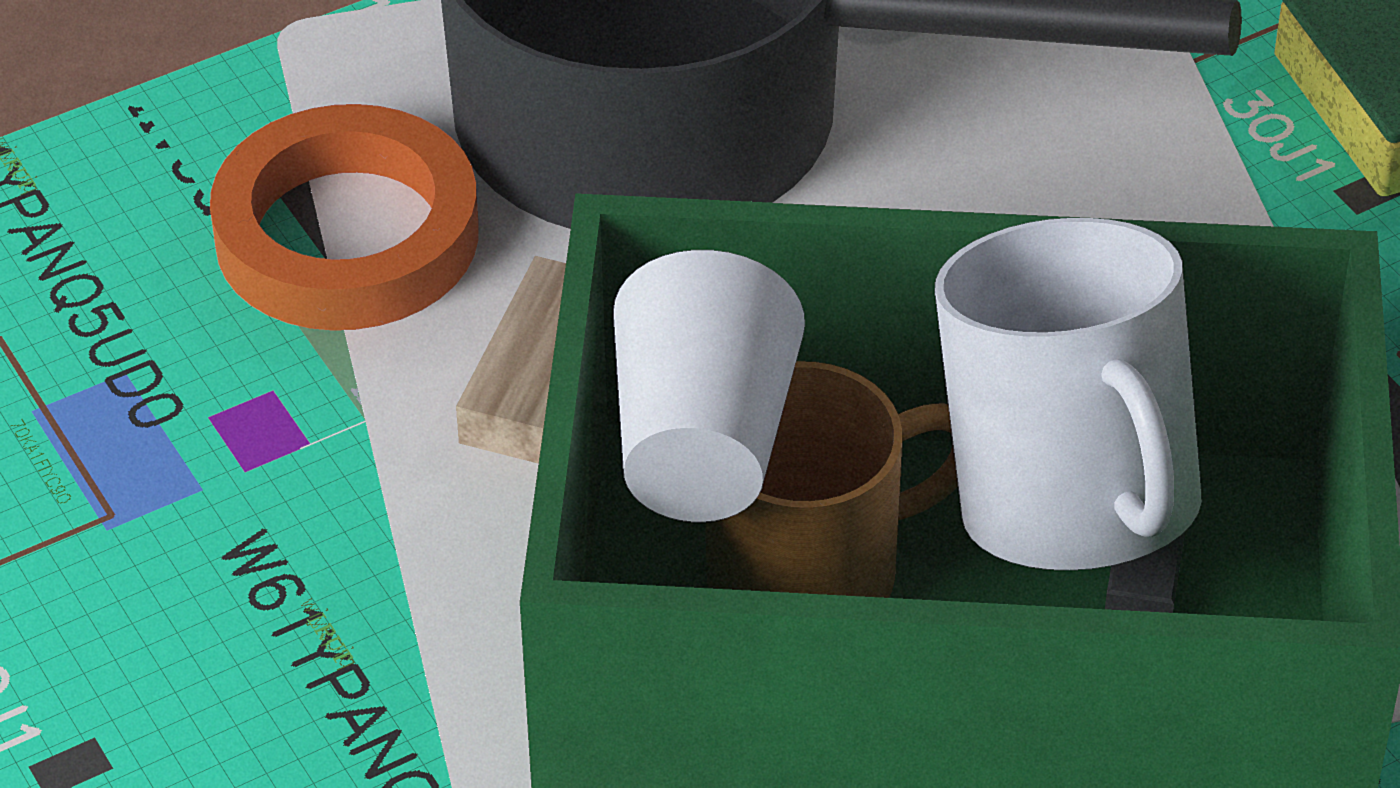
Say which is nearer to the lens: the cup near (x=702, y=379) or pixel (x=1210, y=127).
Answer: cup near (x=702, y=379)
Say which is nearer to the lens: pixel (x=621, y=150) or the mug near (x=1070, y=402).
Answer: mug near (x=1070, y=402)
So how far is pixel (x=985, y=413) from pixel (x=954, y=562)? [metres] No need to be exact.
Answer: 0.1
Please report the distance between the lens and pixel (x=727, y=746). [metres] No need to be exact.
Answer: 1.3
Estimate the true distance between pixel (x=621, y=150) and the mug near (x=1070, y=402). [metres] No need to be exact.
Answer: 0.3
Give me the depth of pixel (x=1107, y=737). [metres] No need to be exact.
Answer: 1.3
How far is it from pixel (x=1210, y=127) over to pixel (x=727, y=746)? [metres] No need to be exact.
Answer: 0.4
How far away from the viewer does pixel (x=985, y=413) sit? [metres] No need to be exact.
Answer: 1.3
